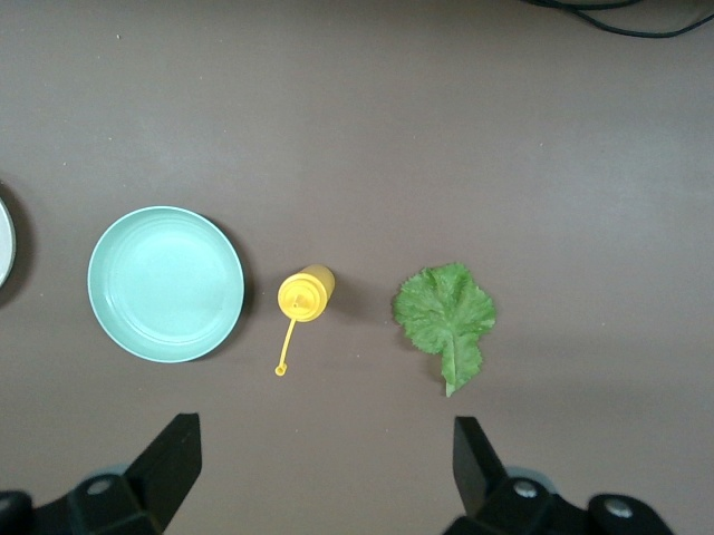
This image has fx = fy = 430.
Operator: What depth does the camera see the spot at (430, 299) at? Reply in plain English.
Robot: The distance from the camera to the spot at (430, 299) comes out to 551mm.
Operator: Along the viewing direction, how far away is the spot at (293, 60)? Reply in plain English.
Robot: From the lens, the spot at (293, 60) is about 531mm away.
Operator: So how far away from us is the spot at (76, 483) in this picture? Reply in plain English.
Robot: The distance from the camera to the spot at (76, 483) comes out to 598mm.
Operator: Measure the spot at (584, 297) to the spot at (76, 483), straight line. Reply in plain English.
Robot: In the real scene, the spot at (584, 297) and the spot at (76, 483) are separated by 735mm, point to point.
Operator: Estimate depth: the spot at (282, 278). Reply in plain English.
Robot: Measured from the camera, the spot at (282, 278) is 560mm away.
